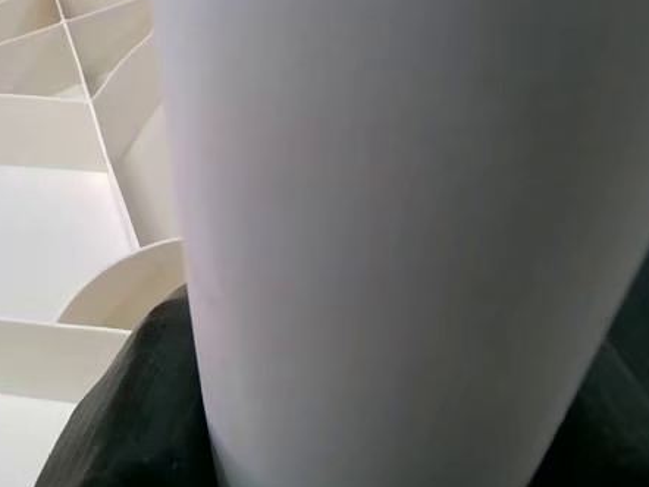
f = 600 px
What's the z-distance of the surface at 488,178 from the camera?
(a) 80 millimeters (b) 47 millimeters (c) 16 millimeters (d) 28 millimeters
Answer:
(b)
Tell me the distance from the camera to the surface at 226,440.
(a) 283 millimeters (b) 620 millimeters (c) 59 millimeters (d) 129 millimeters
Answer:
(c)
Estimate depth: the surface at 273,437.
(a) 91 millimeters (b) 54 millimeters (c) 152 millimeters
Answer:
(b)
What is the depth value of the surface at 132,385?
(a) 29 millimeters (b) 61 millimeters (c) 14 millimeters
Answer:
(b)
